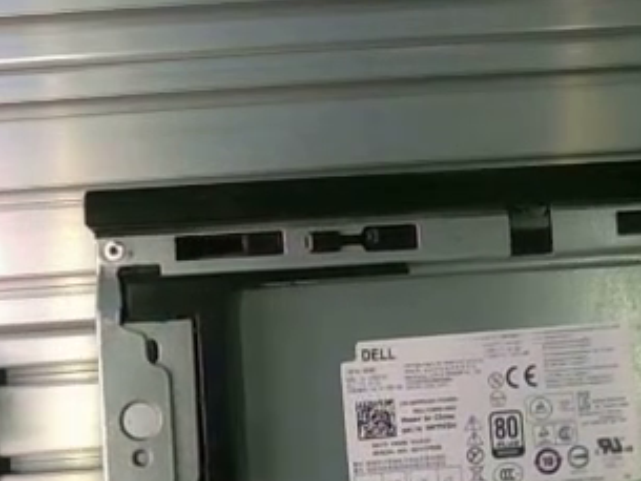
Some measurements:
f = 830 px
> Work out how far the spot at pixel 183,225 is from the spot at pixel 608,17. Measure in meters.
0.271m
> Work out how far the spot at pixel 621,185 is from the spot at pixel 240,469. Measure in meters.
0.121m
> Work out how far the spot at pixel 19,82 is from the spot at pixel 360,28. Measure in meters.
0.155m
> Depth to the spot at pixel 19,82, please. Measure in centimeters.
37.4cm
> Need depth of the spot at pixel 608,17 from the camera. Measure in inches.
15.6in
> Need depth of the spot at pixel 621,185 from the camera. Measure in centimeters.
21.6cm
